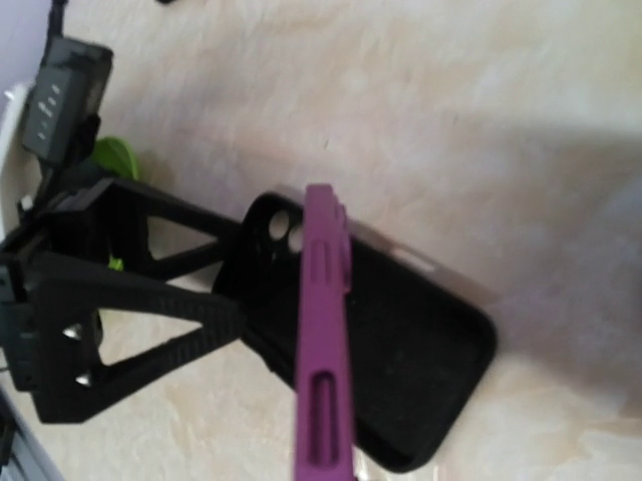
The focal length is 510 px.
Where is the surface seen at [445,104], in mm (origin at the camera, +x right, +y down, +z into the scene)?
(60, -63, 228)

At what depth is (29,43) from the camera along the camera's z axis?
647 mm

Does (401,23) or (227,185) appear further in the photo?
(227,185)

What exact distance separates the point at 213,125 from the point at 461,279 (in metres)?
0.208

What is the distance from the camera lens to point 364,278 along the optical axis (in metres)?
0.232

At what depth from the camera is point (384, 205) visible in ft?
0.776

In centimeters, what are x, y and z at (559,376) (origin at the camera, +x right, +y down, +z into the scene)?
(8.8, 4.9, 17.2)

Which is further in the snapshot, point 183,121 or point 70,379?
point 183,121

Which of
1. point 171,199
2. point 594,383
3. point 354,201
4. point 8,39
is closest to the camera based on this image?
point 594,383

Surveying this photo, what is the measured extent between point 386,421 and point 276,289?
91 millimetres

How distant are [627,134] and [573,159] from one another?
2.3 centimetres

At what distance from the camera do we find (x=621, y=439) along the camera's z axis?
15.3 centimetres

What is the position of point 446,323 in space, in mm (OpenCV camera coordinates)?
(53, 33, 203)

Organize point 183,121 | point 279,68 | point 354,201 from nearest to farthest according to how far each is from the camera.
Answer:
point 354,201, point 279,68, point 183,121

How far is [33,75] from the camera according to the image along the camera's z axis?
66.4 centimetres

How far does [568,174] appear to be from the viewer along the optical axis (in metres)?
0.186

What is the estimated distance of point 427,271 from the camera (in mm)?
215

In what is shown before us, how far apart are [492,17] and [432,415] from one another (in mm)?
181

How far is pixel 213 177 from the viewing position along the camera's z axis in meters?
0.323

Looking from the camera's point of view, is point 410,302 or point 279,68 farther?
point 279,68

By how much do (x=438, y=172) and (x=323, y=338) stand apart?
15.9cm

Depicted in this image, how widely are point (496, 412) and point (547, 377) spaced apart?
0.078 feet

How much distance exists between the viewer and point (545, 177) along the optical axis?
0.192 meters
